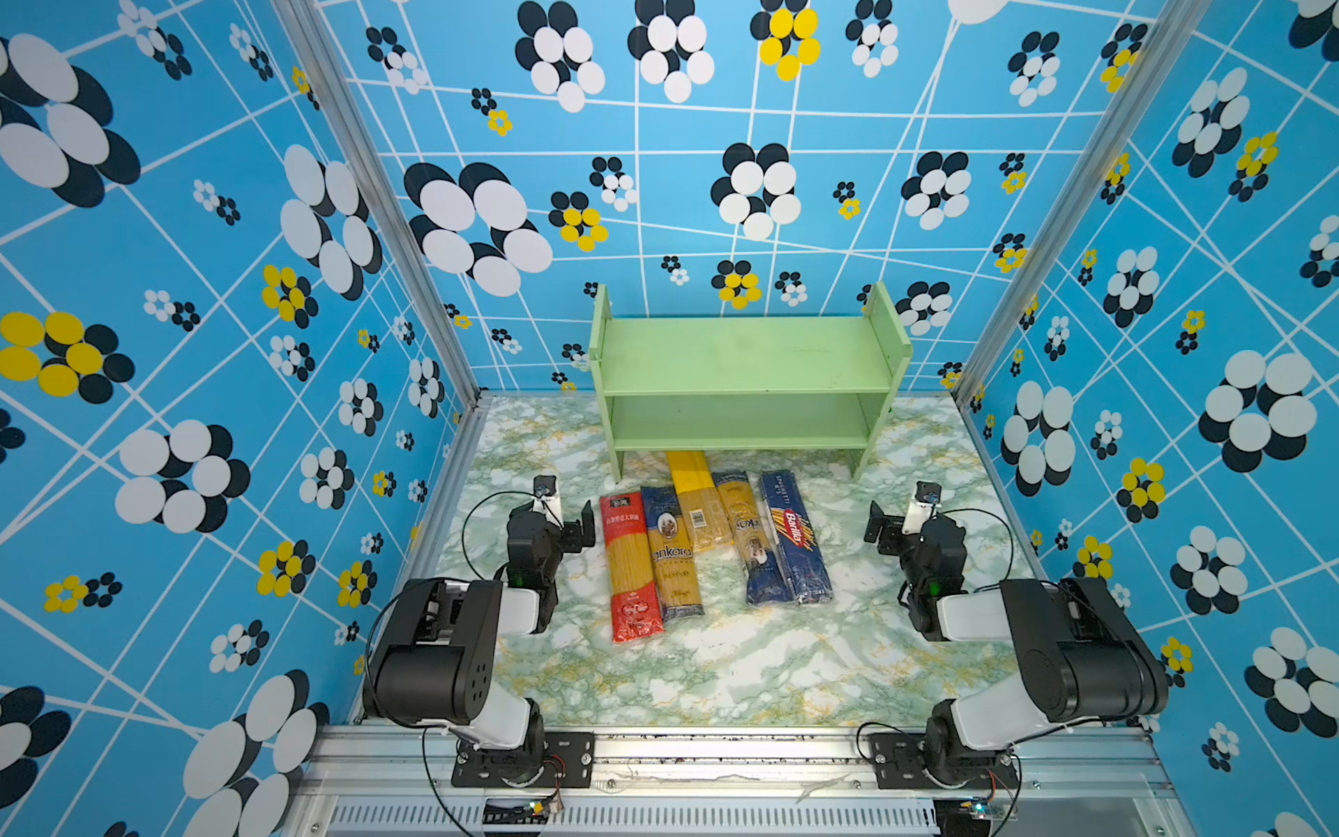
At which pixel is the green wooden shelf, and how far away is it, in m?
(777, 384), 0.859 m
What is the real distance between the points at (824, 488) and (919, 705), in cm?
41.5
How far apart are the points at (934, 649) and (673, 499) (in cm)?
52.0
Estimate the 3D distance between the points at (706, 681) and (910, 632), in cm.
35.4
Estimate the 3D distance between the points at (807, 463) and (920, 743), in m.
0.53
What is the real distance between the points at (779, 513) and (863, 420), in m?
0.25
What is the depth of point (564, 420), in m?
1.18
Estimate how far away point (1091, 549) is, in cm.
87.9
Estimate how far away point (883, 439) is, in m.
1.14
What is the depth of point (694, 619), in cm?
88.7
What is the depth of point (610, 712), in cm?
79.8
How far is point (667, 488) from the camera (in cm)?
103.2
